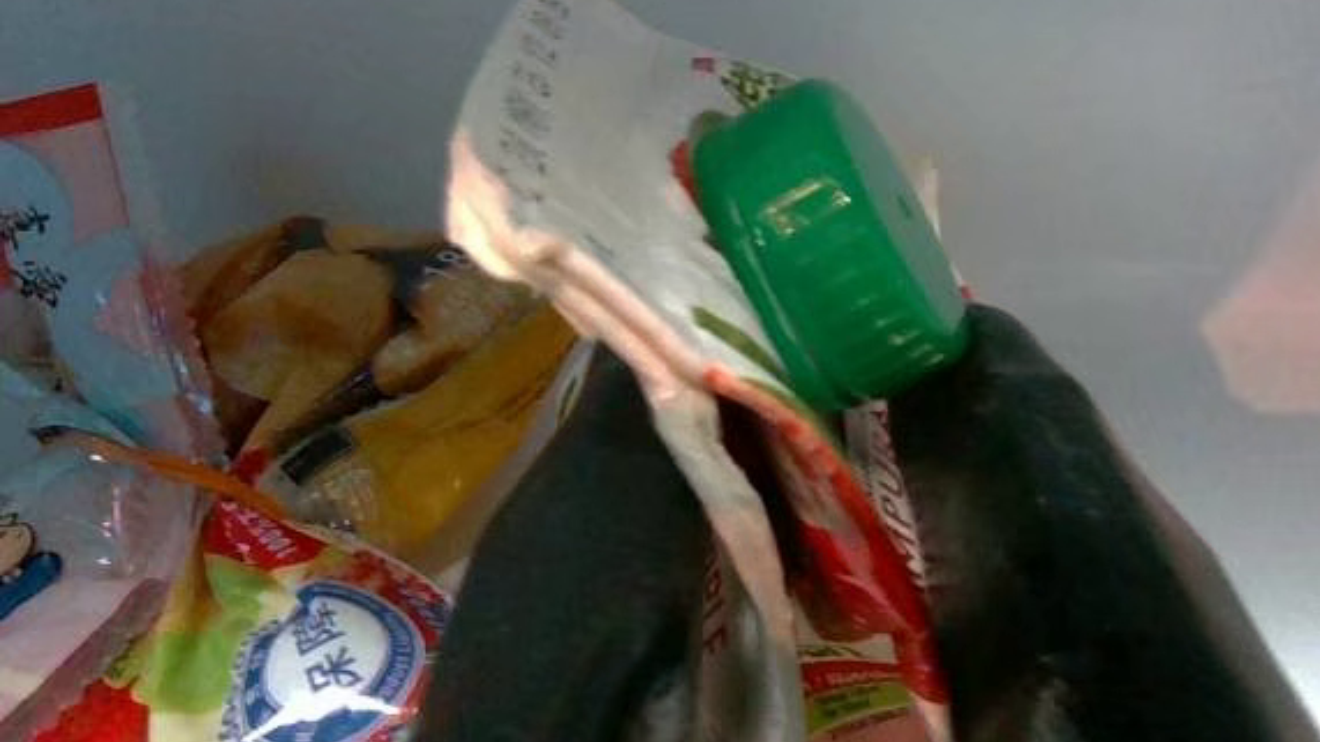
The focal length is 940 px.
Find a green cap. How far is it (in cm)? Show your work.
Pixel: (819, 225)
Edges: (756, 107), (904, 384)
Apparent size = sqrt((904 - 756)**2 + (384 - 107)**2) = 314 px
Real size ~ 2.6 cm
Distance = focal length * real size / apparent size = 940 * 2.6 / 314 = 7.8 cm
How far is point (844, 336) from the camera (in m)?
0.073
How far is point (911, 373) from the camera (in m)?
0.075
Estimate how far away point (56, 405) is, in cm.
11.5
